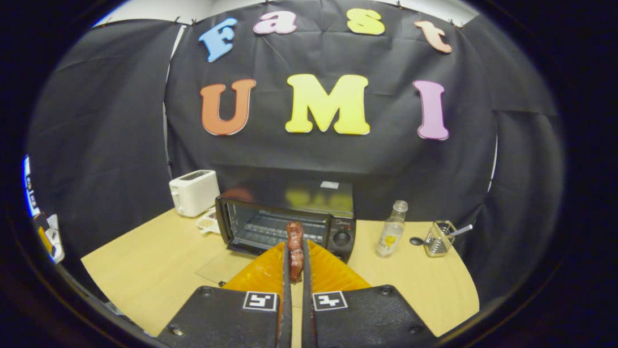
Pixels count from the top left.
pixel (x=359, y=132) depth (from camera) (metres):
0.718
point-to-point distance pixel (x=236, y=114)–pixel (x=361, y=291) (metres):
0.855
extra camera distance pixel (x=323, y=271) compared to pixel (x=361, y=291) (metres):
0.030
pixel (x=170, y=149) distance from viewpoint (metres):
0.781
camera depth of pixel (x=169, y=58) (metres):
0.572
